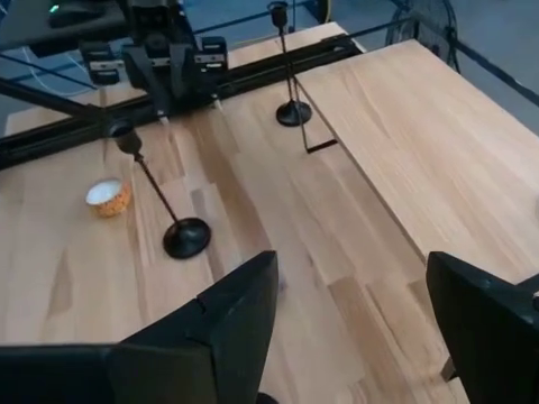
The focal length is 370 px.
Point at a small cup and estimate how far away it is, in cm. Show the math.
Location: (109, 192)
Edges: (95, 182), (123, 210)
Apparent size = √((123 - 95)² + (210 - 182)²) = 40 px
Physical size ≈ 6.6 cm
Distance = focal length × physical size / apparent size = 370 × 6.6 / 40 = 61.0 cm
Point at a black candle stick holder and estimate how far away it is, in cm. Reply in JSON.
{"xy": [186, 237], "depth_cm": 52.0}
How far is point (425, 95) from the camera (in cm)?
47.2
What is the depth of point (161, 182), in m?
0.618
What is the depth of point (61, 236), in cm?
55.9
